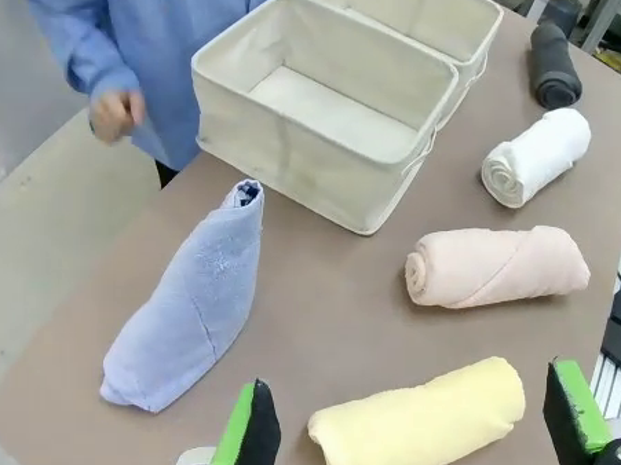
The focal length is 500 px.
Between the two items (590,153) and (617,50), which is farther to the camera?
(617,50)

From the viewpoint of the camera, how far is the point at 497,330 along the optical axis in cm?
57.2

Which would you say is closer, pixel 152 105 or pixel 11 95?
pixel 152 105

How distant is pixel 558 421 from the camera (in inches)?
4.46

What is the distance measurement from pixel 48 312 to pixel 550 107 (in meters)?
1.434

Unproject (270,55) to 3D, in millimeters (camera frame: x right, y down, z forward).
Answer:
(-63, -265, 718)

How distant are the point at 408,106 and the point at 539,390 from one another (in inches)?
16.86

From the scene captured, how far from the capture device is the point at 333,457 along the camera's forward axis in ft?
1.342

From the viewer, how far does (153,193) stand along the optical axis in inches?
65.14

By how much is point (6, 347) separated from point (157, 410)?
45.19 inches

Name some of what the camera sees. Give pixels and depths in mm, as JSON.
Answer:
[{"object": "yellow roll", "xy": [463, 407], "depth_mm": 450}]

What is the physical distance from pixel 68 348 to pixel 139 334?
0.407 feet

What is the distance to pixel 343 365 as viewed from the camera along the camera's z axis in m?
0.529

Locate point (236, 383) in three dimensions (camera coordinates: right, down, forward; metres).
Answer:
(-0.080, 0.158, 0.506)

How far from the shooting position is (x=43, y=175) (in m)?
1.634

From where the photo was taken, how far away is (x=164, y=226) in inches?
23.31

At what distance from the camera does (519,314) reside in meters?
0.587
